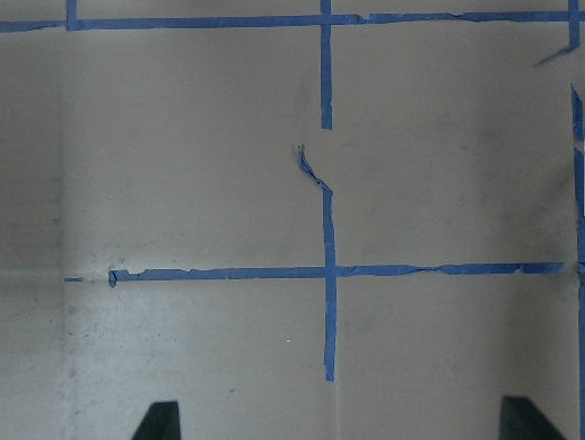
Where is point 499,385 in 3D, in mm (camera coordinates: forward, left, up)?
(485, -194, -154)

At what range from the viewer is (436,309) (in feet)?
1.597

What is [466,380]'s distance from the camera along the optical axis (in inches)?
19.11

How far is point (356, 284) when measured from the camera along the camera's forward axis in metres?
0.489

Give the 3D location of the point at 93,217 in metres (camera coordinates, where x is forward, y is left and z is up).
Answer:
(0.493, 0.187, 0.002)

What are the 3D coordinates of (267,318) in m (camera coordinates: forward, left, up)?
(0.489, 0.024, -0.092)

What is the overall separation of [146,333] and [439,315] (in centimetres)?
27.5

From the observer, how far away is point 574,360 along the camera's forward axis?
1.588ft

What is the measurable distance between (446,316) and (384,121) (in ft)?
0.629

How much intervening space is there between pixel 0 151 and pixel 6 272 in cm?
11.4

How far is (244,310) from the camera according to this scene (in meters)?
0.490

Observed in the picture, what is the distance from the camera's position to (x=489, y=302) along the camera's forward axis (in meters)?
0.486

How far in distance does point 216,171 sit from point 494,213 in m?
0.264

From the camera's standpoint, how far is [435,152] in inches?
19.27

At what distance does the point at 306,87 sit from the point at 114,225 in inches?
8.74

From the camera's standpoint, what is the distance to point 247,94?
493 mm

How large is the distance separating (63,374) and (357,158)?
0.341 m

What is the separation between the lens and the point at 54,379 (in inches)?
19.35
